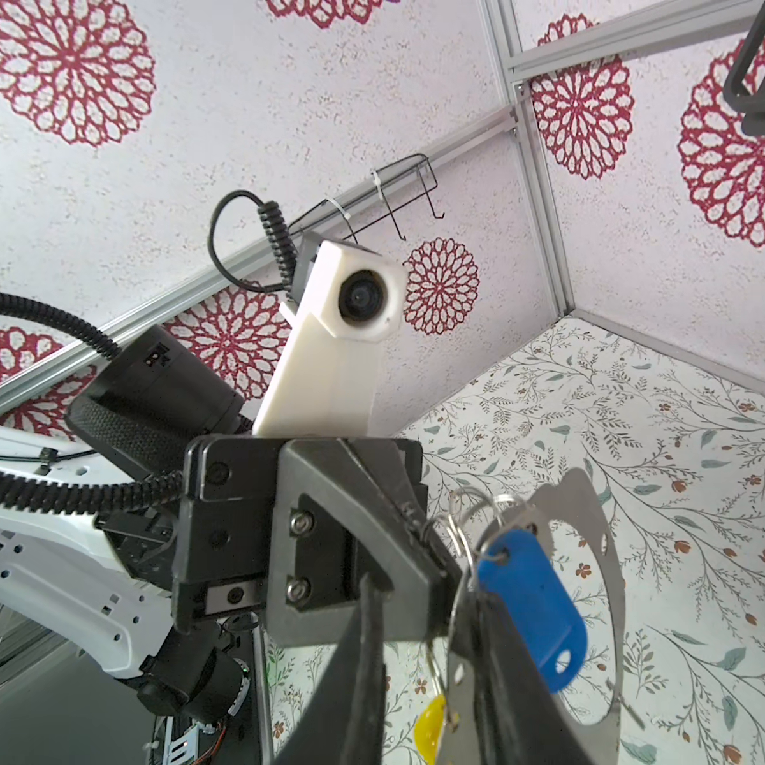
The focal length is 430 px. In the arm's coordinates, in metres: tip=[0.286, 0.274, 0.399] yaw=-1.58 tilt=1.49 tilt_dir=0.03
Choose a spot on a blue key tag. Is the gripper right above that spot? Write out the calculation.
Blue key tag: at (549, 623)
Spot straight below the gripper: (452, 653)
Error right in the image ≈ 0.023 m
Error up in the image ≈ 0.006 m
Image right, in the arm's axes = (cos(yaw), sin(yaw)) = (cos(-1.58), sin(-1.58)) = (-0.009, -1.000)
Image up, in the arm's axes = (-sin(yaw), cos(yaw)) = (1.000, -0.009)
Move = error right × image right + error up × image up = 0.023 × (-0.009, -1.000) + 0.006 × (1.000, -0.009) = (0.006, -0.023) m
Target = tip + move = (0.286, 0.274) + (0.006, -0.023) = (0.292, 0.251) m
Distance to move = √(0.006² + (-0.023)²) = 0.024 m
Lined up (within 0.02 m)? 0.024 ≥ 0.02, so no
